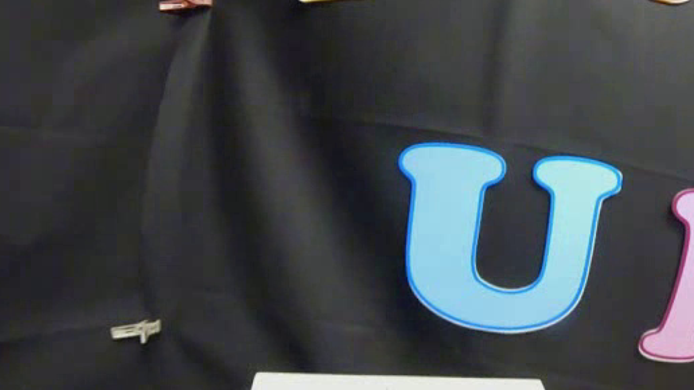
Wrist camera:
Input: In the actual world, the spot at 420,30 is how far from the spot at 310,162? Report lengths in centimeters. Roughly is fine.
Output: 31 cm
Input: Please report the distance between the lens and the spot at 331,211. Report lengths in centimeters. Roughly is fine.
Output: 71 cm
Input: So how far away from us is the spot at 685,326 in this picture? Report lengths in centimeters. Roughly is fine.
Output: 45 cm
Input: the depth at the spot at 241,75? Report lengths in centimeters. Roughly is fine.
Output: 77 cm
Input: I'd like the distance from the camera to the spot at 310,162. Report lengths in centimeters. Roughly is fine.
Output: 73 cm
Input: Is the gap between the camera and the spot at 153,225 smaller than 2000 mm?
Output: Yes
